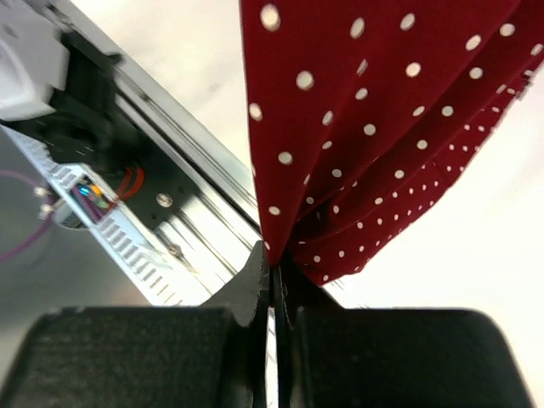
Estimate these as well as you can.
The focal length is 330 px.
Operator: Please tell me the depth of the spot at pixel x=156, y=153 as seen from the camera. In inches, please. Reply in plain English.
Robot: The camera's distance to the spot at pixel x=156, y=153 comes out to 14.6 in.
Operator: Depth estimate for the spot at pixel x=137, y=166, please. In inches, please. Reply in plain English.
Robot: In this image, the depth of the spot at pixel x=137, y=166 is roughly 14.4 in.
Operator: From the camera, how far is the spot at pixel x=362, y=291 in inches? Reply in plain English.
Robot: From the lens, the spot at pixel x=362, y=291 is about 12.8 in away.
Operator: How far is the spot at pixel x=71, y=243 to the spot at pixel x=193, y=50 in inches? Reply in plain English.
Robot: The spot at pixel x=71, y=243 and the spot at pixel x=193, y=50 sit about 10.5 in from each other.
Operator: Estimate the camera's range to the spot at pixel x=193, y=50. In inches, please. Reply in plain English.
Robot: From where the picture was taken, the spot at pixel x=193, y=50 is about 16.1 in away.
